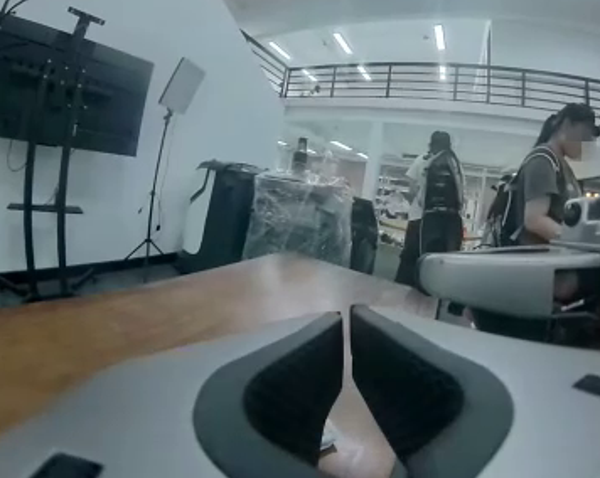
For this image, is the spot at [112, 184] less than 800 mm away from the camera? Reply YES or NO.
NO.

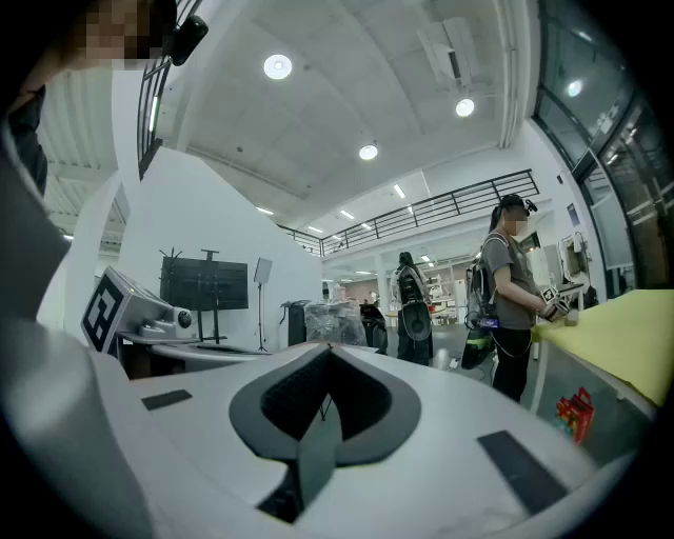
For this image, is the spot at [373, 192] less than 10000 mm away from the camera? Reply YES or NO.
YES.

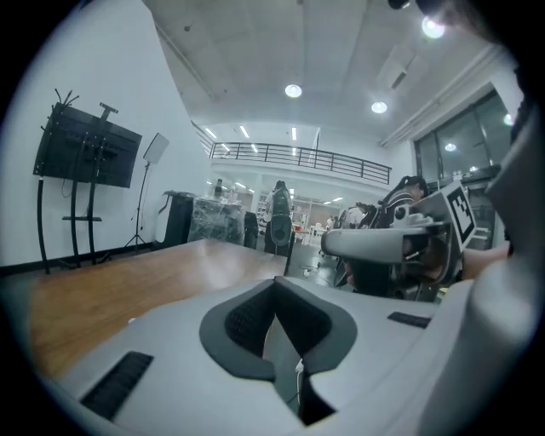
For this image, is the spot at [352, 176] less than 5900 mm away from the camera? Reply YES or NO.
YES.

